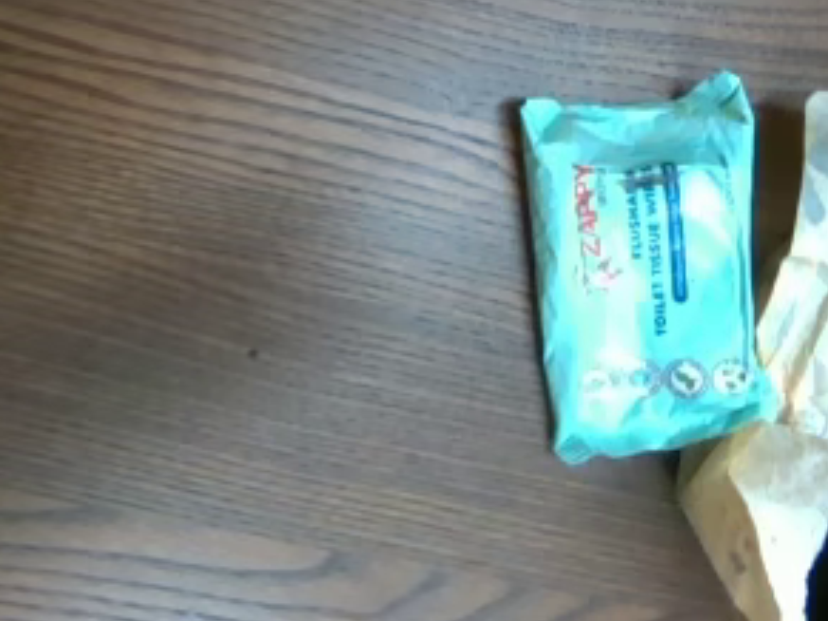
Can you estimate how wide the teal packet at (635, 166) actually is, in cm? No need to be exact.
Around 7cm across.
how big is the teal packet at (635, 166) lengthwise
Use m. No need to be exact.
Around 0.12m long.
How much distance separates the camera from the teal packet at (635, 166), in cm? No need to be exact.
The depth is 31cm.
